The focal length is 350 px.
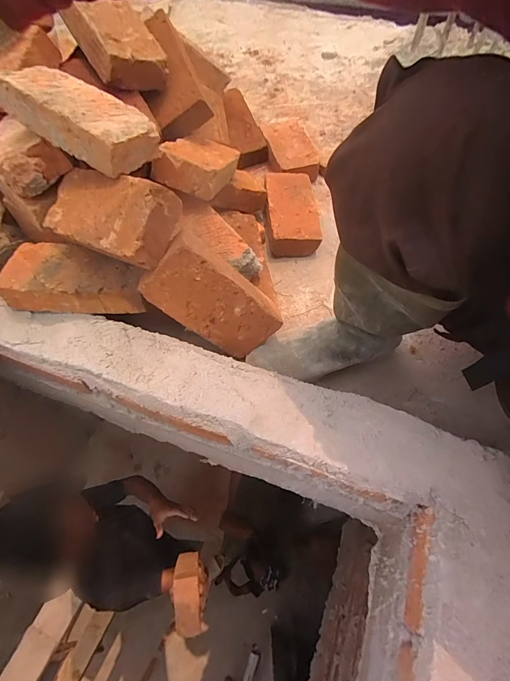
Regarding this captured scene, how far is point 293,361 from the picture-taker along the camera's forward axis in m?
0.583

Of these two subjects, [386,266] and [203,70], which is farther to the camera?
[203,70]

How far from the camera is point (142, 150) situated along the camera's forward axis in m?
0.501

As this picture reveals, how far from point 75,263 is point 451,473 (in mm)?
594

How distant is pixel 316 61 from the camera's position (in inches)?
51.63

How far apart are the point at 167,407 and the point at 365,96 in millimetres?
1212

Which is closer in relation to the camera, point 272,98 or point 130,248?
point 130,248

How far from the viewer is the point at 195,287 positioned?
504mm

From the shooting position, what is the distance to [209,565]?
7.472ft

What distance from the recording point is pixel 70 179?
53.7 centimetres

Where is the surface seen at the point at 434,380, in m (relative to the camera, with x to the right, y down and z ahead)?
(0.318, 0.070, 0.627)

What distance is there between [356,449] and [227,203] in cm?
55.2

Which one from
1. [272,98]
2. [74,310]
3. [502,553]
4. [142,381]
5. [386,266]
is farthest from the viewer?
[272,98]

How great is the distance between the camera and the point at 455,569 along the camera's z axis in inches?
14.31

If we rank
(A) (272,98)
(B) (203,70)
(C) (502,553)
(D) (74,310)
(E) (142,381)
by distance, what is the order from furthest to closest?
1. (A) (272,98)
2. (B) (203,70)
3. (D) (74,310)
4. (E) (142,381)
5. (C) (502,553)

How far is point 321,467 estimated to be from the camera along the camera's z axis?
435mm

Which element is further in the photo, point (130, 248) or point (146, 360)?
point (146, 360)

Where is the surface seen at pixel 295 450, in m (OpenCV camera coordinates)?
(0.050, 0.136, 0.437)

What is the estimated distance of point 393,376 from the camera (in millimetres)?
634

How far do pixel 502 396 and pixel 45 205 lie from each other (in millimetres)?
705

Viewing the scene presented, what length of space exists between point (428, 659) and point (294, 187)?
0.815m

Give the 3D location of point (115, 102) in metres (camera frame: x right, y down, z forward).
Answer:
(-0.201, -0.341, 0.508)

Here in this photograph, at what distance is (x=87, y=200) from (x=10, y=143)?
16.1 centimetres
